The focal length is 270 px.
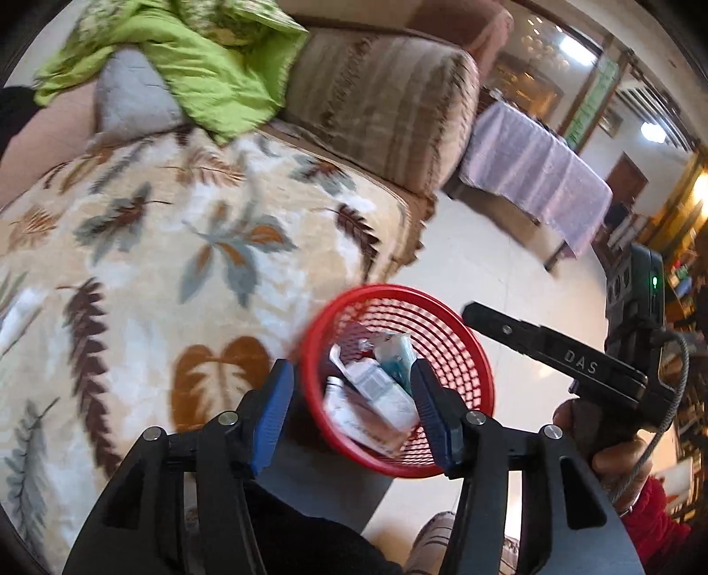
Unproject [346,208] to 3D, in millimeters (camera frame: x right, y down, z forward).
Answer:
(-9, -132, 397)

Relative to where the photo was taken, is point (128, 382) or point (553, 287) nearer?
point (128, 382)

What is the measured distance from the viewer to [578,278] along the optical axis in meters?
1.67

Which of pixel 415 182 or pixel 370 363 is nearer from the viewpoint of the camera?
pixel 370 363

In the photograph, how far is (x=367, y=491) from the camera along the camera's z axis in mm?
309

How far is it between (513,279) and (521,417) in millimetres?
782

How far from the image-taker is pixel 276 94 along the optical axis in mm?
521

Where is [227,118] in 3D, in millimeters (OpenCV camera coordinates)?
(-270, -380, 450)

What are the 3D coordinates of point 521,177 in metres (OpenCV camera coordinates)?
(1.030, -0.717, 1.315)

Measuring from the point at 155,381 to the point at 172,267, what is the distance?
12.3cm

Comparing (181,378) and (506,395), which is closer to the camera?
(181,378)

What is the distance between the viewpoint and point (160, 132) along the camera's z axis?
0.42m

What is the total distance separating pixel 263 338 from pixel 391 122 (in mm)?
451

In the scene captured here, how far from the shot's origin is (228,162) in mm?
393

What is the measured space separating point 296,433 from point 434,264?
964mm

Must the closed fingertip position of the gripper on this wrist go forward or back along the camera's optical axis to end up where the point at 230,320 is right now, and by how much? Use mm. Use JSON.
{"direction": "forward", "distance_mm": 104}

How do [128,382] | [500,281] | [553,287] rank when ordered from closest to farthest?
[128,382] → [500,281] → [553,287]

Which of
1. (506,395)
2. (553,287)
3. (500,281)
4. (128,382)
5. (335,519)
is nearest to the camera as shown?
(128,382)

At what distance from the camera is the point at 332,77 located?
469 millimetres

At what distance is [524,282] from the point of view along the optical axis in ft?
4.28

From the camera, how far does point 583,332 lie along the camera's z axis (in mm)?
1231

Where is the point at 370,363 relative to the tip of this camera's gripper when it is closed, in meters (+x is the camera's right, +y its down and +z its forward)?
(0.019, 0.038, 0.156)

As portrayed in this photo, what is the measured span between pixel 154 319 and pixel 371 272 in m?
0.29

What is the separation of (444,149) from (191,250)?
1.480ft

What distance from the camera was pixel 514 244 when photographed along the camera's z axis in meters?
1.56

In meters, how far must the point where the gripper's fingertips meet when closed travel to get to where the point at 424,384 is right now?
0.04

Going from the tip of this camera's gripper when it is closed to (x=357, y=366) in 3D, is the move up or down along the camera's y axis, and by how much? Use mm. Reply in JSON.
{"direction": "down", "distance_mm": 41}
